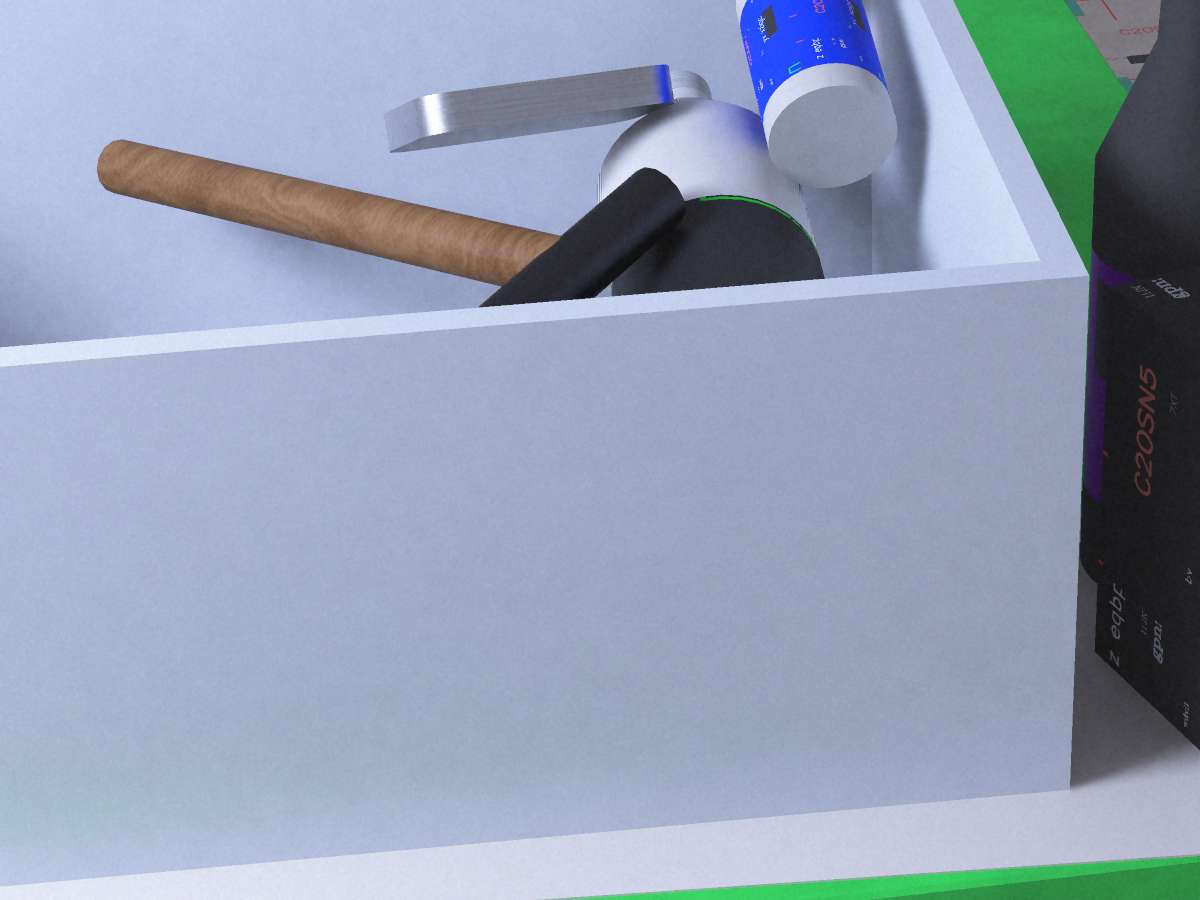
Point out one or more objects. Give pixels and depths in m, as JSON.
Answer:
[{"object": "tray", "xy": [527, 108], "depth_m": 1.185}]

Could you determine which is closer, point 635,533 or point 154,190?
point 635,533

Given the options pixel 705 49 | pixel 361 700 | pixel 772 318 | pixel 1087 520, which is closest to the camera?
pixel 772 318

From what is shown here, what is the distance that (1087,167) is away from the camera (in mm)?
1560

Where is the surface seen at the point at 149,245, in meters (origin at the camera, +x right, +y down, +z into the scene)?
(-0.216, -0.098, 1.370)

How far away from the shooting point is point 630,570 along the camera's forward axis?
3.359 feet

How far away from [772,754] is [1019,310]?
201mm

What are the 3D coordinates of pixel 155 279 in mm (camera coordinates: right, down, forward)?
(-214, -82, 1379)

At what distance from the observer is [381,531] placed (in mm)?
1007

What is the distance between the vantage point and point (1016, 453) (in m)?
1.011

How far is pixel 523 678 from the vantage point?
1.044 meters

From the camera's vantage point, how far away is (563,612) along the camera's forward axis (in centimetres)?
103.1

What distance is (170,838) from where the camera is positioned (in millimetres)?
1068

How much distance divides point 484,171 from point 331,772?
39.8cm

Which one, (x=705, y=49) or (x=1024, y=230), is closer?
(x=1024, y=230)

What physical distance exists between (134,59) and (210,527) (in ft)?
1.278

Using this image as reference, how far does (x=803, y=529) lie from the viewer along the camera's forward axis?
3.348ft

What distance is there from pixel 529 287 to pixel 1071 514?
0.740ft
